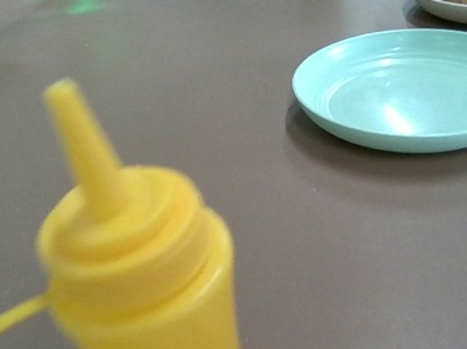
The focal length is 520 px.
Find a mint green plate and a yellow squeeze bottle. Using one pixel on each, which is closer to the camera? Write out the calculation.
Mint green plate: at (415, 89), depth ≈ 44.3 cm
Yellow squeeze bottle: at (136, 256), depth ≈ 10.5 cm
Comparison: 10.5 < 44.3
Closer: yellow squeeze bottle
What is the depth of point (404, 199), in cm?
34.4
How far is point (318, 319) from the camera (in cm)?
27.8
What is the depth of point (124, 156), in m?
0.426
